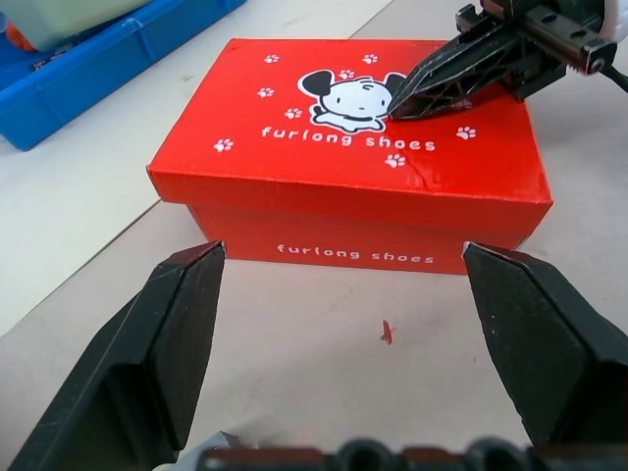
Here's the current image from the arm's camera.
Query: Please report the distance between the lens and the spot at pixel (x=558, y=19). Tell me briefly.
Result: 17.6 cm, roughly.
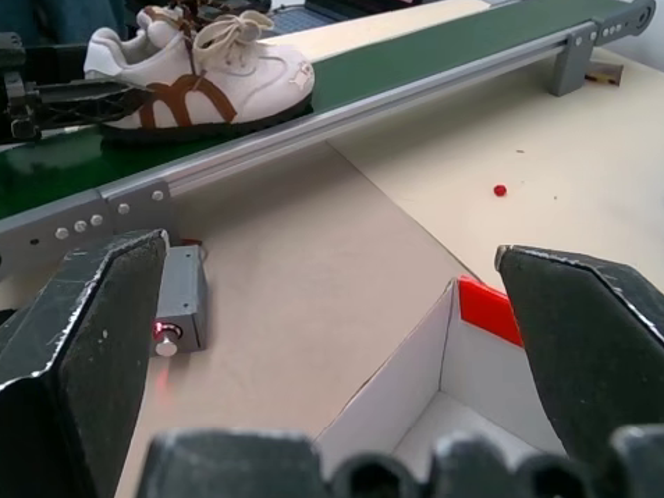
Query: Please report the distance between the lens and the spot at pixel (x=592, y=242). Tell me briefly.
Result: 40.2 cm, roughly.
